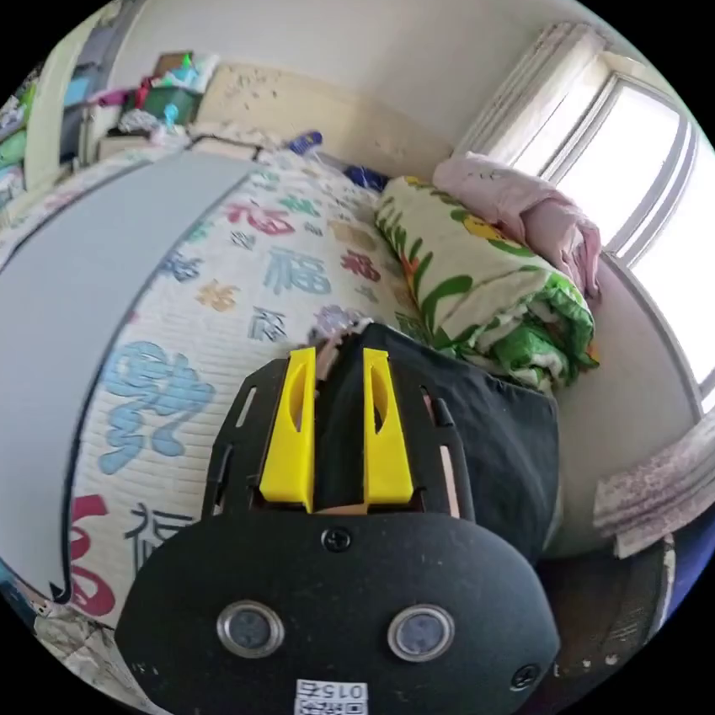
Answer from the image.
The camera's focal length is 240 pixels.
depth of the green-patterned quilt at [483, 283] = 57 cm
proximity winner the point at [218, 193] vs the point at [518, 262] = the point at [518, 262]
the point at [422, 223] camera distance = 80 cm
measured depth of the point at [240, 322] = 43 cm
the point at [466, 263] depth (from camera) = 61 cm
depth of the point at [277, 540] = 4 cm
